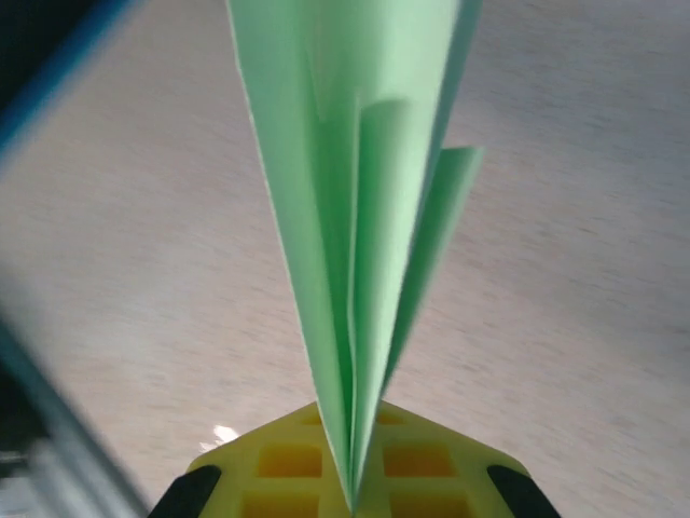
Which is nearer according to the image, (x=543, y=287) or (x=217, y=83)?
(x=543, y=287)

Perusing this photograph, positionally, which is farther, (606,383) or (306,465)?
(606,383)

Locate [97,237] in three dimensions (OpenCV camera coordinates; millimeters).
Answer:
(-266, -27, 448)

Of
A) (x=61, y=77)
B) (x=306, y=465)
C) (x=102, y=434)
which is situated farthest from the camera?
(x=61, y=77)

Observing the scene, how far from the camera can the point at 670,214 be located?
0.290 metres

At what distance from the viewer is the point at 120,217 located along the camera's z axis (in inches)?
17.63

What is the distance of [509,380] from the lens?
0.939 ft

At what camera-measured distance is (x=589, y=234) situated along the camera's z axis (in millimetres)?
302

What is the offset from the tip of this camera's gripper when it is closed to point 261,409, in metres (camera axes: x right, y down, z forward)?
(-0.068, 0.080, 0.238)

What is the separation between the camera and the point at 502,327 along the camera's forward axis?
298 mm

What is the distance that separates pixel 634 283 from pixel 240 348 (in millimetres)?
298

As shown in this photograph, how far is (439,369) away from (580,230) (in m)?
0.144

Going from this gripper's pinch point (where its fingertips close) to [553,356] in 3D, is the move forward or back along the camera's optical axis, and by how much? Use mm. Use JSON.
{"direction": "forward", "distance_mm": 190}

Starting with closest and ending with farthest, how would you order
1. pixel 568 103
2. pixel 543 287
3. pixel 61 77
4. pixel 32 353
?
1. pixel 543 287
2. pixel 568 103
3. pixel 32 353
4. pixel 61 77

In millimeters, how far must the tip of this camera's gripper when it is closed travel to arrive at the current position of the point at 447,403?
221

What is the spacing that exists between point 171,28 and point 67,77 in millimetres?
167

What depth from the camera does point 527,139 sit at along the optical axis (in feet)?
1.114

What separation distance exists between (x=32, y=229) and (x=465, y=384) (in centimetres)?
50.1

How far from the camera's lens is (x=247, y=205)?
1.320 feet

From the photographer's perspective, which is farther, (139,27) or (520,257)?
(139,27)

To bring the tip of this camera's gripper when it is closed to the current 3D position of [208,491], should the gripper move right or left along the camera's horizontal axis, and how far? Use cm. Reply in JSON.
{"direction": "left", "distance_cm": 2.0}

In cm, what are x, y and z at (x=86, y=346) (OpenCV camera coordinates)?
(-25.1, 8.1, 40.4)

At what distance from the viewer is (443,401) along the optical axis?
0.965 feet

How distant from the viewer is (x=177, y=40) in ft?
1.707

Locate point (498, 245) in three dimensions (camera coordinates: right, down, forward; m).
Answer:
(0.115, -0.014, 0.319)

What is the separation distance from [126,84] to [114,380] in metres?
0.364

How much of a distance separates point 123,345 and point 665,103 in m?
0.497
